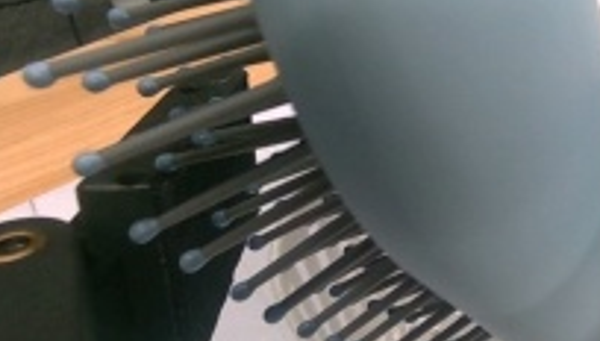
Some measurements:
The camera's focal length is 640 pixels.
Let me check the distance from the spot at column 133, row 113 to the spot at column 92, row 210. Answer in a sentence. Answer: A string stretched from the spot at column 133, row 113 to the spot at column 92, row 210 would measure 247 millimeters.
Ranking the spot at column 104, row 116 and the spot at column 92, row 210 by distance from the camera, which comes out farther? Answer in a sentence. Answer: As for the spot at column 104, row 116 and the spot at column 92, row 210, the farther away is the spot at column 104, row 116.
How far is the spot at column 136, row 286 located from the spot at column 104, row 116? Answer in a sentence. Answer: The estimated distance from the spot at column 104, row 116 to the spot at column 136, row 286 is 252 millimeters.
Give an estimate of the distance between the spot at column 142, row 295 and the spot at column 39, row 213. Answer in a sentence. Answer: The spot at column 142, row 295 and the spot at column 39, row 213 sit about 201 millimeters from each other.
Give the depth of the spot at column 133, row 113 relative to the camera. Answer in a sentence. Answer: From where the picture was taken, the spot at column 133, row 113 is about 325 millimeters away.
Which one's nearer, the spot at column 136, row 286 or the spot at column 39, row 213? Answer in a sentence. Answer: When the spot at column 136, row 286 and the spot at column 39, row 213 are compared by distance to the camera, the closer is the spot at column 136, row 286.
Which is nearer in depth, the spot at column 142, row 295 or the spot at column 13, row 22? Answer in a sentence. Answer: Between the spot at column 142, row 295 and the spot at column 13, row 22, the one more in the foreground is the spot at column 142, row 295.
